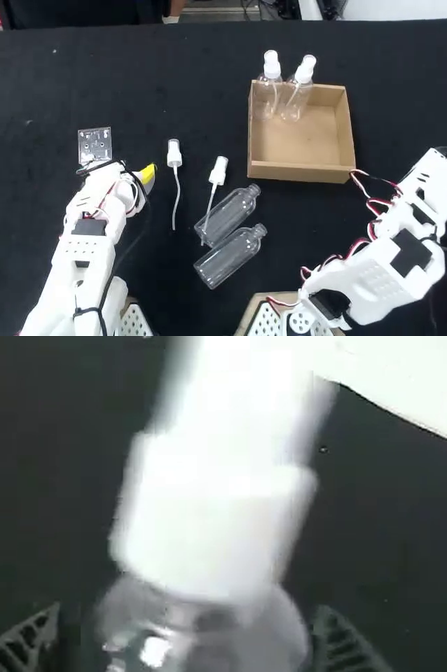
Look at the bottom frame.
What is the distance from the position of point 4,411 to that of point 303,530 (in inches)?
5.67

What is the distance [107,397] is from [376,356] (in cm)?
13.7

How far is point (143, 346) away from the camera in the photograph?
32.1 cm

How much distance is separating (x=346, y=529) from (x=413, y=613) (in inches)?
1.69

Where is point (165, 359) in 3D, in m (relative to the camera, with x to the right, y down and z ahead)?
(-0.030, -0.076, 0.317)

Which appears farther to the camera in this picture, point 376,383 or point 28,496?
point 376,383

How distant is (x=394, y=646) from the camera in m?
0.22

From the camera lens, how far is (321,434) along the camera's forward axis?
29.5cm

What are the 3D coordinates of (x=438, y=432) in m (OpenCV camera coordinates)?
(0.106, -0.036, 0.323)

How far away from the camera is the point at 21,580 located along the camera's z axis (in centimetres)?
20.2

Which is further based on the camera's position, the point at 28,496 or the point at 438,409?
the point at 438,409

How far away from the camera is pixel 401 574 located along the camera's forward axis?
0.803 feet

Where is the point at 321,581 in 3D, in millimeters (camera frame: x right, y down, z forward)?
(37, 29, 234)

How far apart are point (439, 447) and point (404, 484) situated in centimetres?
3.4

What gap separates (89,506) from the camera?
0.24m

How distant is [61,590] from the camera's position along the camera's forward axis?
20.4 centimetres

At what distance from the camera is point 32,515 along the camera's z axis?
0.23m

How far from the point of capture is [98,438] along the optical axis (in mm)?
267

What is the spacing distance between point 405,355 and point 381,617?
0.14 metres

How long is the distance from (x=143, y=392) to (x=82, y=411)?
33 mm
